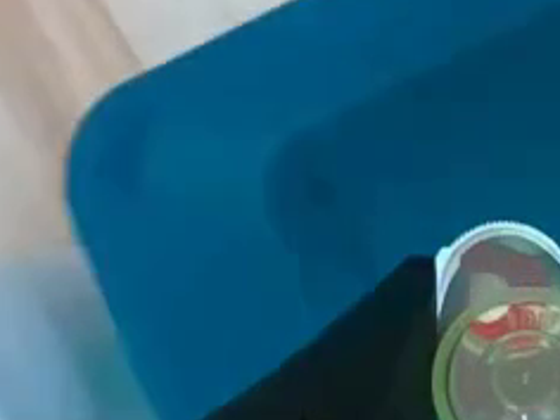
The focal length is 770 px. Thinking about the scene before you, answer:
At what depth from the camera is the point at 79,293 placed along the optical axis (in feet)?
0.651

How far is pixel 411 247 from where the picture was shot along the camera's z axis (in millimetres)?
193

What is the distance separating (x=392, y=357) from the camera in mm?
74

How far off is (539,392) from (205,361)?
0.088m

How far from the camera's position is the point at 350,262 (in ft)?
0.654

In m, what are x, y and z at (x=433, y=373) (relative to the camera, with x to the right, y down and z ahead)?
(0.017, 0.019, 0.086)

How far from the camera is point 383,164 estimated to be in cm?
19.5

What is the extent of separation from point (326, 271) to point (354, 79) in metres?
0.050

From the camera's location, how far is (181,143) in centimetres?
17.2

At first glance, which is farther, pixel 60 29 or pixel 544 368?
pixel 60 29

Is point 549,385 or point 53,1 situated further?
point 53,1

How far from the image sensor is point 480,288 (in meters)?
0.094

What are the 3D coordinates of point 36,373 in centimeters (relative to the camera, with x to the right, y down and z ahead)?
(-4.5, 3.1, 16.5)

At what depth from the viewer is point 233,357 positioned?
170 mm

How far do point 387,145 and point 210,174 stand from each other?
4.4 centimetres

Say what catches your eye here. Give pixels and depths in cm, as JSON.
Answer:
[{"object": "yellow-green bottle", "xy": [525, 383], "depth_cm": 8.4}]

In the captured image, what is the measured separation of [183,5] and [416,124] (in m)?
0.072

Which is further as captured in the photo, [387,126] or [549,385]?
[387,126]
